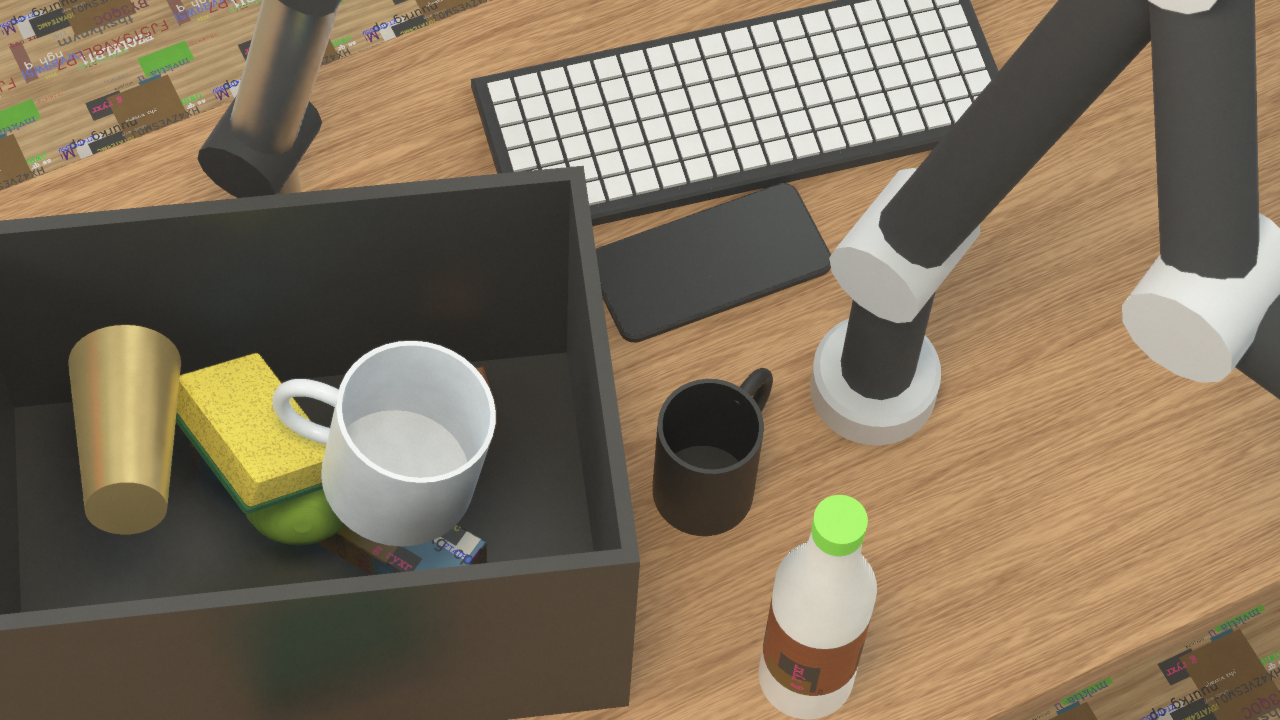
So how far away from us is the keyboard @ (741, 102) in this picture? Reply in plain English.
It's 6.5 ft away.
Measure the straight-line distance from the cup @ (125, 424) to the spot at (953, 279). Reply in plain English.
About 2.0 ft apart.
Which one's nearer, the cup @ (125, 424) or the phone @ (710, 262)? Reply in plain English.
Looks like the cup.
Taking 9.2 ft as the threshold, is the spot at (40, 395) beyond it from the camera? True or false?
False.
